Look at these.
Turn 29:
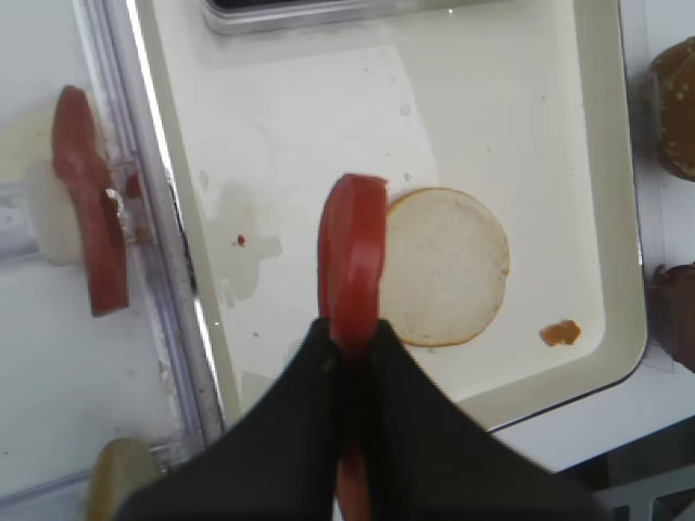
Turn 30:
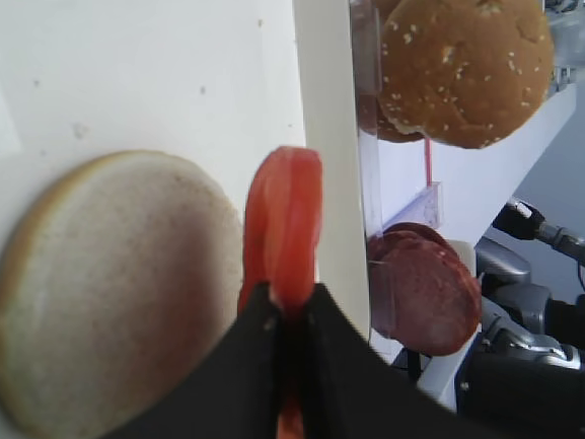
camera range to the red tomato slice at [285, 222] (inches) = 4.1
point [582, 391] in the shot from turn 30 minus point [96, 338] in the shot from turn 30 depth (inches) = 10.4
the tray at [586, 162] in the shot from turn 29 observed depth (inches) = 12.9
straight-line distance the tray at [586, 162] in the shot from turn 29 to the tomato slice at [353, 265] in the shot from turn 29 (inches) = 10.6
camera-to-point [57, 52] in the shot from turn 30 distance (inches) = 5.2
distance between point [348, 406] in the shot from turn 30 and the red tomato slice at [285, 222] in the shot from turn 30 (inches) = 1.8
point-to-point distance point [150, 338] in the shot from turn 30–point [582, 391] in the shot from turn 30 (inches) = 14.9
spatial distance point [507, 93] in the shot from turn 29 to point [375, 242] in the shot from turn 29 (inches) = 9.1
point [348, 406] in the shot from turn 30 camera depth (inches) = 2.7
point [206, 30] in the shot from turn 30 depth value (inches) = 7.0
